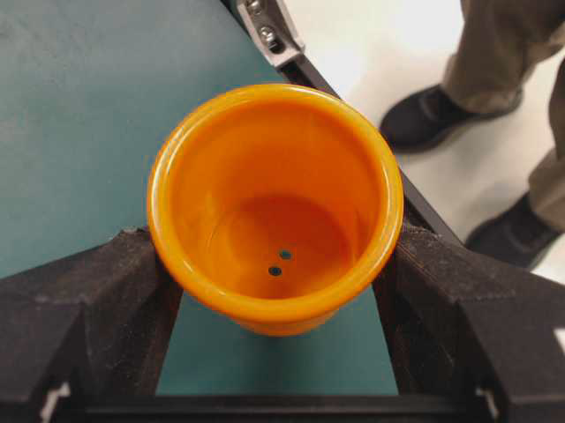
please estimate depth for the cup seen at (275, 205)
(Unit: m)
0.163 m
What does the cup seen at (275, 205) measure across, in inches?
2.2 in
